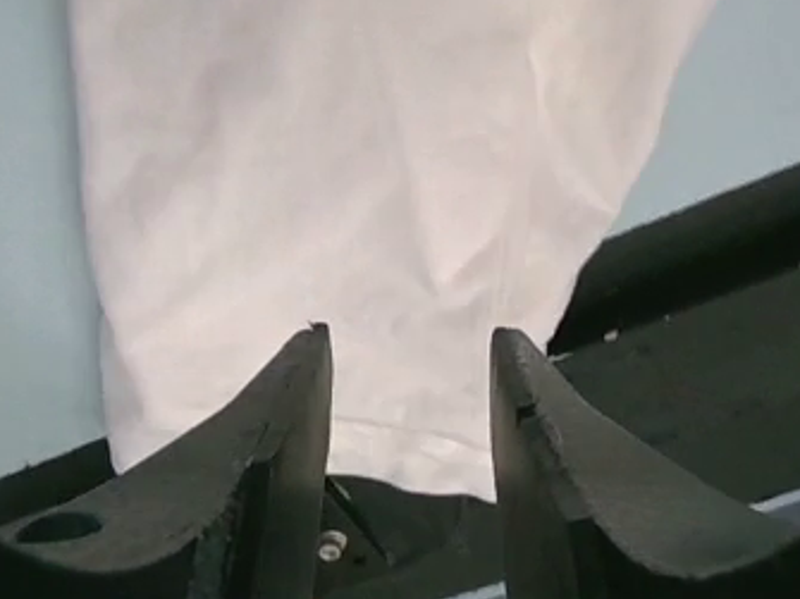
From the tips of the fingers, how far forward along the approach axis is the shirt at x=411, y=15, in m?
0.137 m
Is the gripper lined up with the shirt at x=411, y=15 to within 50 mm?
Yep
